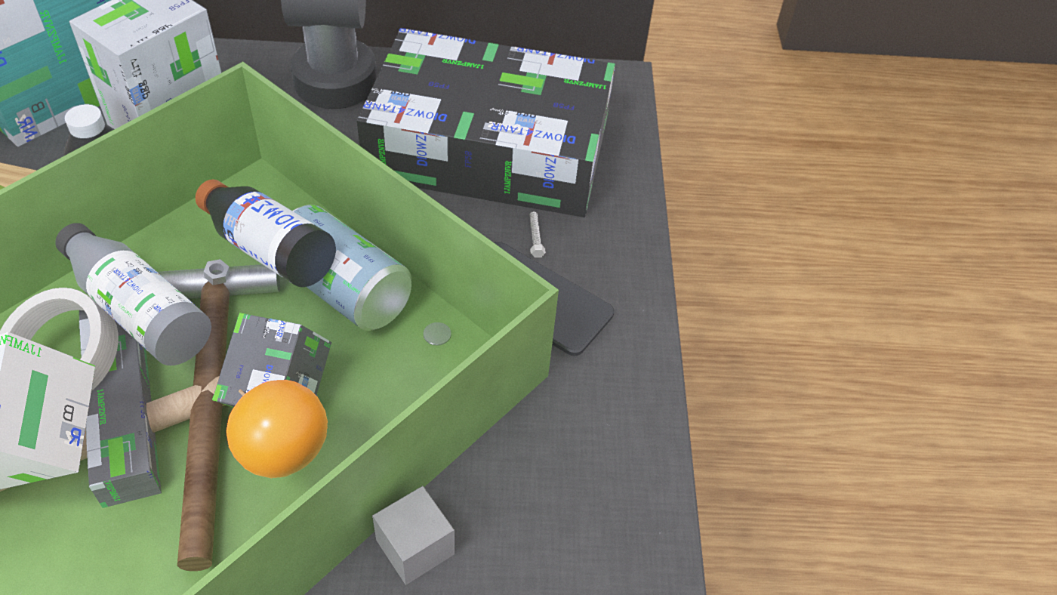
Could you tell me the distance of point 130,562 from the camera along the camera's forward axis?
727 mm

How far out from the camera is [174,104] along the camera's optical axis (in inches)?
34.69

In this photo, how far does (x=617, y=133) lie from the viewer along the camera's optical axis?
42.00 inches

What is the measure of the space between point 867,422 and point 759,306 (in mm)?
276

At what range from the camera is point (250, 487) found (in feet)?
2.53

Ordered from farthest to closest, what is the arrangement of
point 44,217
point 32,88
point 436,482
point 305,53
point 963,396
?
point 963,396 > point 305,53 > point 32,88 > point 44,217 > point 436,482

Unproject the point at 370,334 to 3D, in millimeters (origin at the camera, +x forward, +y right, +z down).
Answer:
(872, -143, 33)

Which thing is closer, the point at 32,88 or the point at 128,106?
the point at 128,106

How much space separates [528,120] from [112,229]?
40.8 centimetres

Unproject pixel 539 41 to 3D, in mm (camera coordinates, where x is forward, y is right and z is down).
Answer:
(1274, 14, -336)

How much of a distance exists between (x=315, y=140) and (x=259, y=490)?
1.069ft

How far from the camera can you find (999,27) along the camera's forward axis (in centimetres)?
213.7

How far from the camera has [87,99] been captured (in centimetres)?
103.2

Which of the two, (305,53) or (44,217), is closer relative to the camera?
(44,217)

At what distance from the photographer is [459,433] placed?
30.50 inches

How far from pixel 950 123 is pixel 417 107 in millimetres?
1510

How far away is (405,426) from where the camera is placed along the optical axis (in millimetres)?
692
